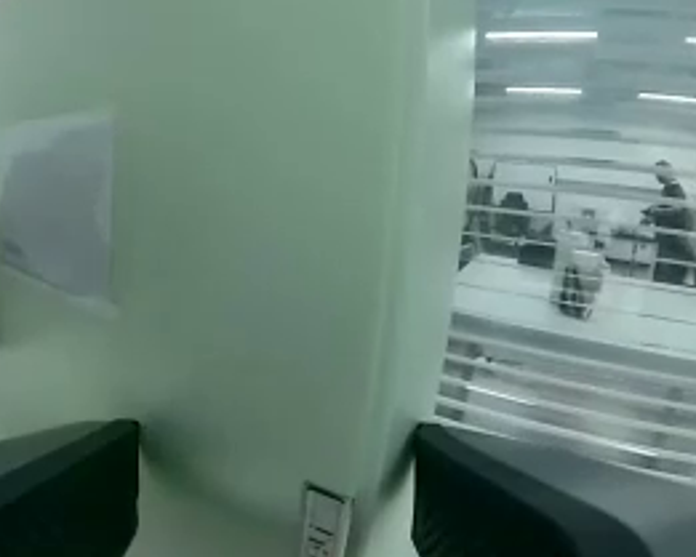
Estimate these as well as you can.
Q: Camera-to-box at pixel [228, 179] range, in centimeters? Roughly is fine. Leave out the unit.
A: 7
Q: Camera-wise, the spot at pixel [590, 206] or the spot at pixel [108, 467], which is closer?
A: spot at pixel [108, 467]
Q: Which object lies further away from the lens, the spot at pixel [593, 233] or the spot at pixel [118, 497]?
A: spot at pixel [593, 233]
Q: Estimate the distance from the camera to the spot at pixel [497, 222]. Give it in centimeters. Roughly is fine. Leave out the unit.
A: 34
